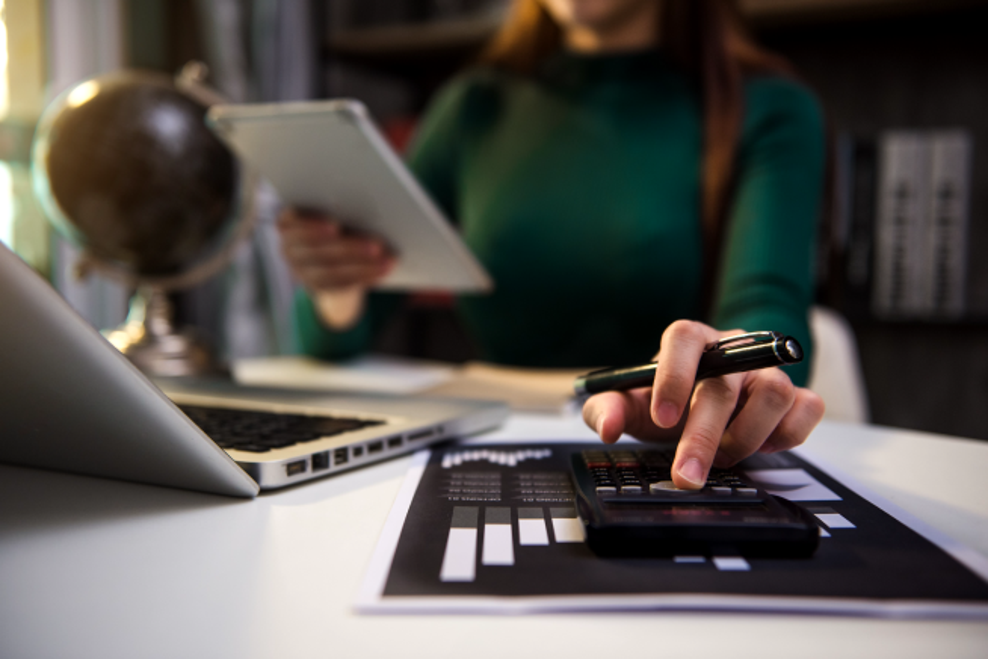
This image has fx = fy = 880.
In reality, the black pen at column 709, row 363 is 0.014 m wide.
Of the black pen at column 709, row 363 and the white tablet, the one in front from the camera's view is the black pen.
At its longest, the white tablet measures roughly 0.252 m.
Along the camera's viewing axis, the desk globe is 0.726 m out.
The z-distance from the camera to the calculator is 0.362 m.
